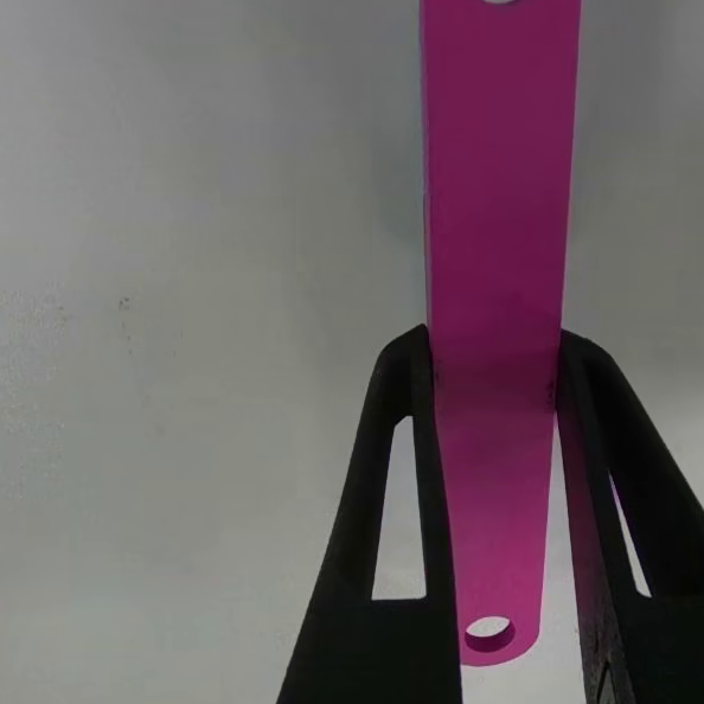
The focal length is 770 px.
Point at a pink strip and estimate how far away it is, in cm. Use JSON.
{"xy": [496, 206], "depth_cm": 10.2}
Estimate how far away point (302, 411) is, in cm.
14.7
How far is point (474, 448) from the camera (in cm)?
12.1
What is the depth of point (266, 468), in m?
0.15
